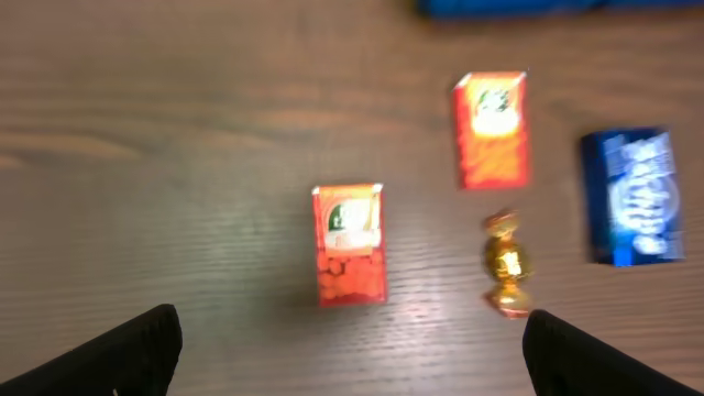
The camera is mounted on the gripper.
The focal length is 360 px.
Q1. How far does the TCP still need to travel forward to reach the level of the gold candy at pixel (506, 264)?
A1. Around 10.2 centimetres.

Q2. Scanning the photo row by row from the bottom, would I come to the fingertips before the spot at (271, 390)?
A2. No.

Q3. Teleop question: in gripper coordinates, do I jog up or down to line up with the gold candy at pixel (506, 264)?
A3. Down.

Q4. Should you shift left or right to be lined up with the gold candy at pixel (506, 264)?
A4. Right.

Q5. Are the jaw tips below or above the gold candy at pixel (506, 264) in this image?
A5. Below.

